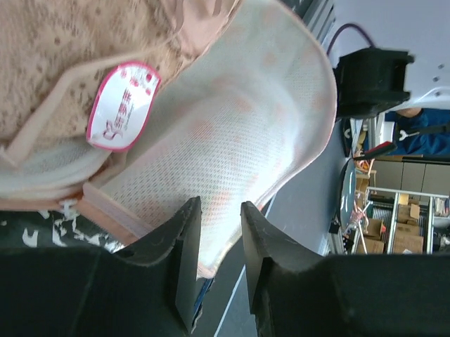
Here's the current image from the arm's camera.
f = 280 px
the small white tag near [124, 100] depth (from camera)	15.7 centimetres.
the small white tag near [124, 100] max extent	5.4 centimetres.
